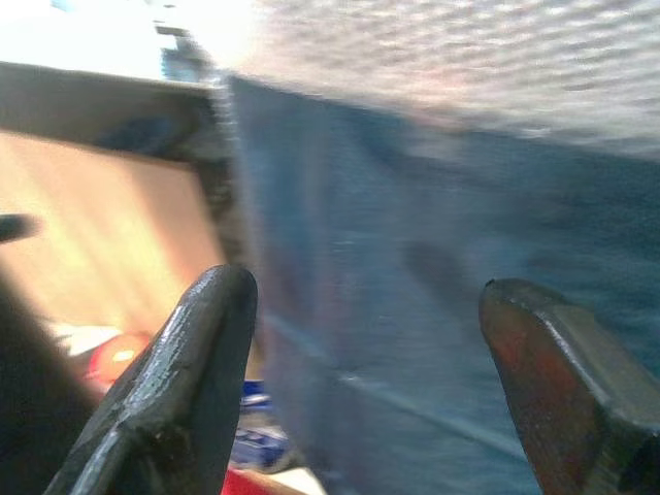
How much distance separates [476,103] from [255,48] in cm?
10.2

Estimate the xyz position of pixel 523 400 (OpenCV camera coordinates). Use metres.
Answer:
(0.037, 0.030, 0.081)

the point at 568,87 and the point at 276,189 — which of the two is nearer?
the point at 568,87

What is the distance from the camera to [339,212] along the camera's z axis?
0.240 m

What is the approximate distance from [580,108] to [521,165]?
0.031m

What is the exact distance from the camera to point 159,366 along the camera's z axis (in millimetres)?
62

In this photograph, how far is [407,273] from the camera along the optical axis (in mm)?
238

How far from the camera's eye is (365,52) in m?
0.164

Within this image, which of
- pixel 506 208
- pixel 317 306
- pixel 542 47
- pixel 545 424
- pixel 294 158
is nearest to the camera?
pixel 545 424

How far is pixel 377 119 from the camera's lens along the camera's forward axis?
0.185 metres

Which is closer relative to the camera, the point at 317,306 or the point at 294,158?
the point at 294,158

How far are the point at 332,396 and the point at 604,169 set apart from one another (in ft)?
0.846

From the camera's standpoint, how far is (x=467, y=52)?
146 millimetres

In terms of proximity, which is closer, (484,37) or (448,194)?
(484,37)

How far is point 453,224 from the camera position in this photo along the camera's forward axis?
20.5cm

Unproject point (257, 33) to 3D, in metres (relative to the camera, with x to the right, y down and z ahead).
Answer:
(-0.034, -0.093, 0.184)

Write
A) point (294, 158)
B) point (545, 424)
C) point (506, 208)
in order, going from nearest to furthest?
point (545, 424) < point (506, 208) < point (294, 158)

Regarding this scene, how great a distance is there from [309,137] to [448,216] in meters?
0.081

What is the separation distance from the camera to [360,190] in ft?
0.727

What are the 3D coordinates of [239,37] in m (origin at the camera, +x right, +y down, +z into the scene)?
(-0.043, -0.095, 0.191)

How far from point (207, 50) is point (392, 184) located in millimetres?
113

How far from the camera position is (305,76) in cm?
18.8

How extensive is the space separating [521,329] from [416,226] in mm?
139
